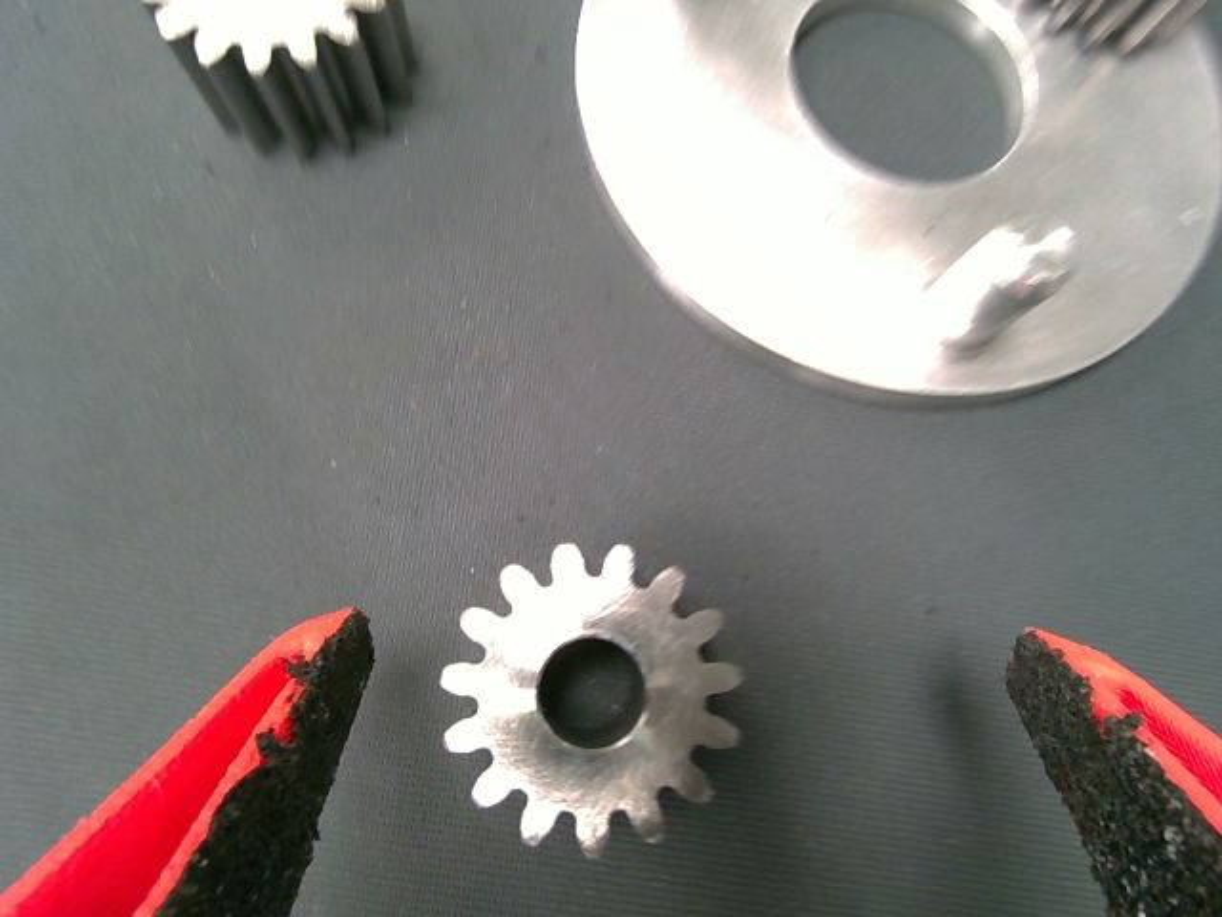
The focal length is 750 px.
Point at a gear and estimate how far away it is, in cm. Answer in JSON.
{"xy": [613, 778], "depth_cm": 10.0}
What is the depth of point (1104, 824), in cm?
7.8
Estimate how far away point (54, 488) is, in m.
0.12
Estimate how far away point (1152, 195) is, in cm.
14.8
